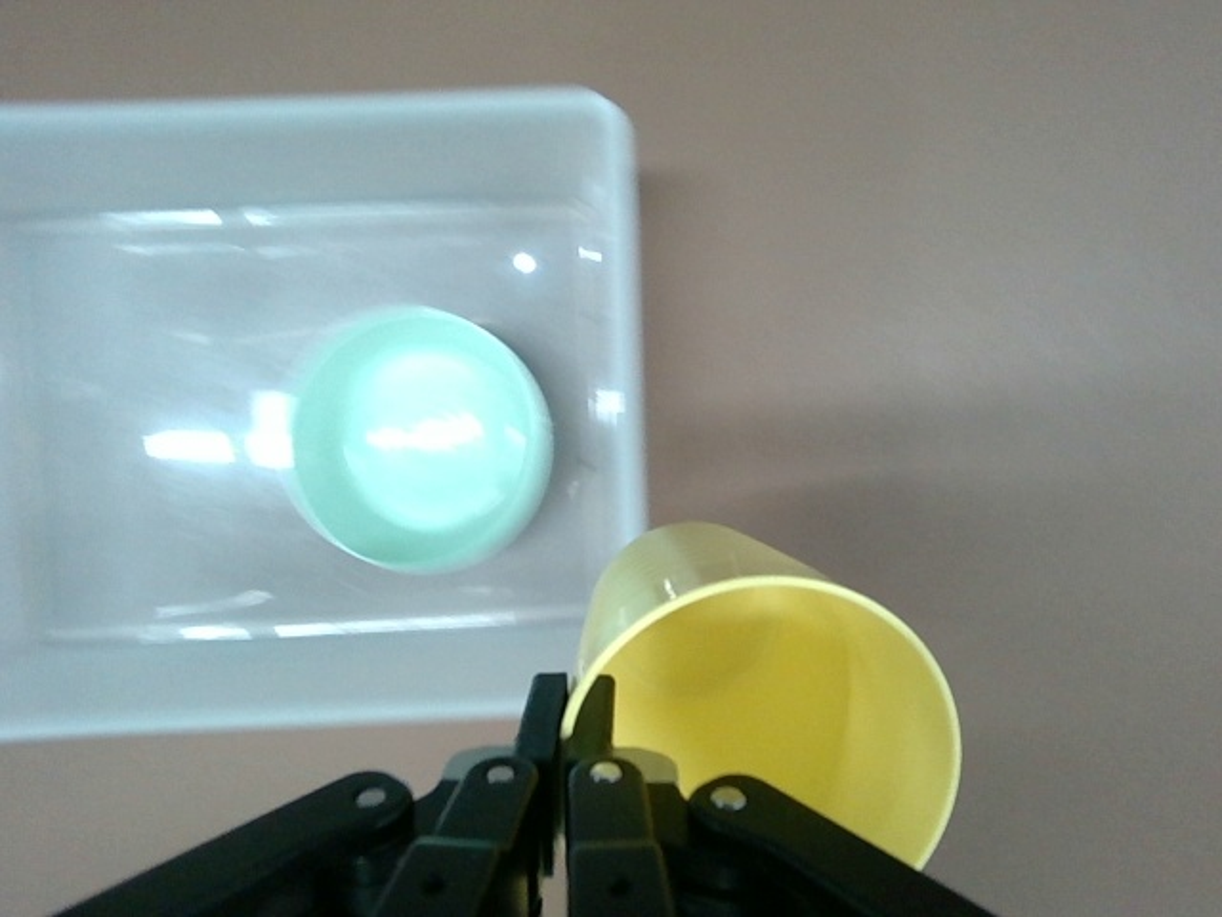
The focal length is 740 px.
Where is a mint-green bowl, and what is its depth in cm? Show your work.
Position in the image: (422, 425)
Opposite edges: (418, 572), (425, 308)
Span in pixels = √((425 - 418)² + (572 - 308)²) = 264 px
Actual span ≈ 13.1 cm
Distance = focal length × actual span / span in pixels = 740 × 13.1 / 264 = 36.7 cm
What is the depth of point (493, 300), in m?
0.380
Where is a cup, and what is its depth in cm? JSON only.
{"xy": [753, 667], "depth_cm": 22.2}
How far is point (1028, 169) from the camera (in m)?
0.389
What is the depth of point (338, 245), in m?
0.375
